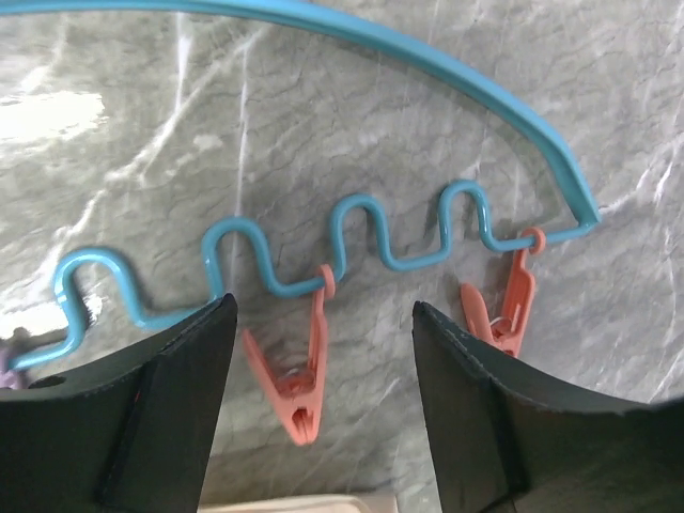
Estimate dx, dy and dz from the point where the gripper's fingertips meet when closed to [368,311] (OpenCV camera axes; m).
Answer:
(0.018, 0.005, 0.034)

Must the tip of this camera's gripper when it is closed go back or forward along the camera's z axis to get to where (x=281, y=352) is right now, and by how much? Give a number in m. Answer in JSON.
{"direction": "forward", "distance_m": 0.026}

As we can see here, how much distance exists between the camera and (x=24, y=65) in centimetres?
11.9

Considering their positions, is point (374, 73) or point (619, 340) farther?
point (619, 340)

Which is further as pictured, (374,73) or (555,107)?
(555,107)

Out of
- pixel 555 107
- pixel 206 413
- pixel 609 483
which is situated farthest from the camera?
pixel 555 107

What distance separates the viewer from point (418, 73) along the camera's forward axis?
0.158 metres

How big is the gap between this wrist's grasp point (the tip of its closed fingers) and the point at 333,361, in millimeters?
45

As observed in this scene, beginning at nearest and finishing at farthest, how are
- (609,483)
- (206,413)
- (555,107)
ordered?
(609,483) < (206,413) < (555,107)

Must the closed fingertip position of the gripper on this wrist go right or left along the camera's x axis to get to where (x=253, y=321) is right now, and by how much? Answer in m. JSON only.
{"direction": "left", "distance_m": 0.029}

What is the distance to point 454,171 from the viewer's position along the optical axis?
6.92 inches

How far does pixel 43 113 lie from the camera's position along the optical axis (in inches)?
4.87

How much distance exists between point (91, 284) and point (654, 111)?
0.259 meters

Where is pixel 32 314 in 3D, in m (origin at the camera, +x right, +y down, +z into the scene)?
(-0.104, 0.019, 0.140)

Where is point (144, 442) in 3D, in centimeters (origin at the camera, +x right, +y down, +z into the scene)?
(-3.8, 3.6, 8.1)

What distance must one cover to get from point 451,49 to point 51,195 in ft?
0.489

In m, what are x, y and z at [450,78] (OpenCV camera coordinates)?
(0.042, -0.070, 0.161)

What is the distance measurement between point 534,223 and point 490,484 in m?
0.153

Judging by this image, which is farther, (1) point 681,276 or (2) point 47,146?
(1) point 681,276

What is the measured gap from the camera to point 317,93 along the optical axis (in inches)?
5.82

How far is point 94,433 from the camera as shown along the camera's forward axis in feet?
0.214

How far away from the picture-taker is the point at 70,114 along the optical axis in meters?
0.126

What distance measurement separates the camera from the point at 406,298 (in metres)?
0.188

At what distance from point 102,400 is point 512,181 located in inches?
6.94

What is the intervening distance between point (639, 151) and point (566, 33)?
7.6 cm

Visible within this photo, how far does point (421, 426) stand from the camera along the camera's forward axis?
0.216 m
